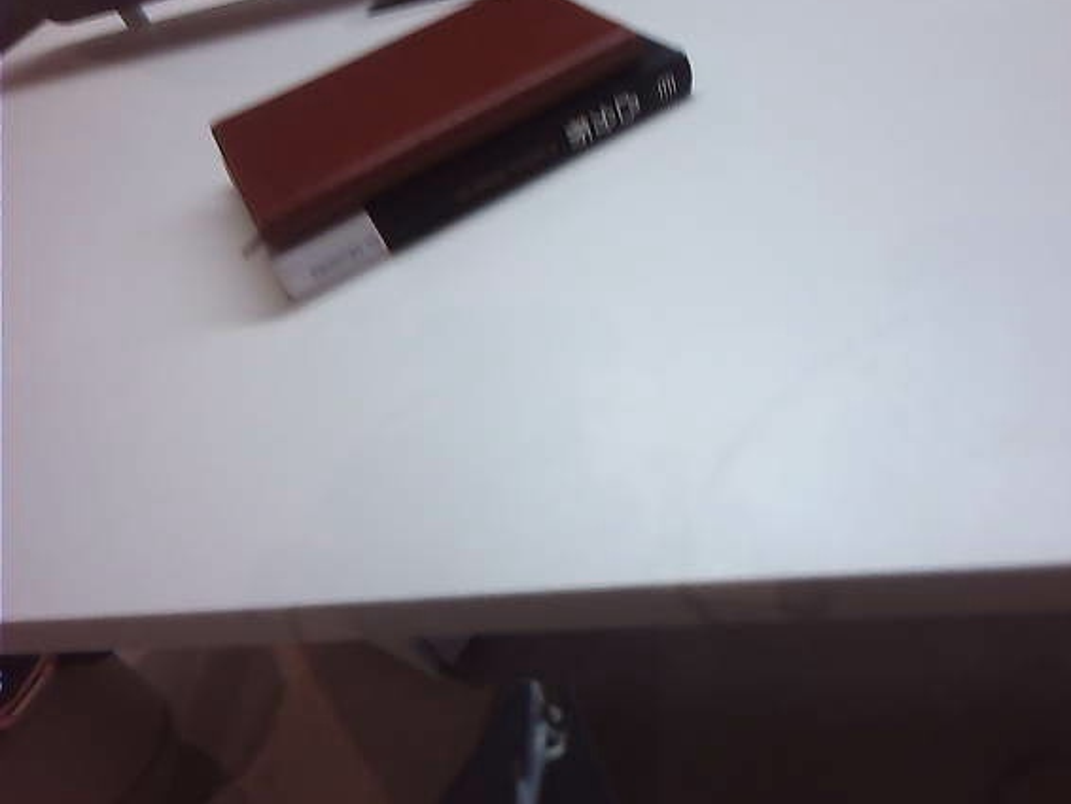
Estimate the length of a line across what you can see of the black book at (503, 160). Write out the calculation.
Physical size ~ 24.4 cm
Endpoints: (284, 286), (684, 57)
Apparent size = sqrt((684 - 284)**2 + (286 - 57)**2) = 461 px
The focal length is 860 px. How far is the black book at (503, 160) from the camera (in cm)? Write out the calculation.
Distance from the camera = focal length * physical size / apparent size = 860 * 24.4 / 461 = 45.5 cm
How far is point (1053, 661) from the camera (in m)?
0.928
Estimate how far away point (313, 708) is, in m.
1.139
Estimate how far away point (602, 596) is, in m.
0.271
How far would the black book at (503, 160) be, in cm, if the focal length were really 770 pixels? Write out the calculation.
Distance from the camera = focal length * physical size / apparent size = 770 * 24.4 / 461 = 40.8 cm
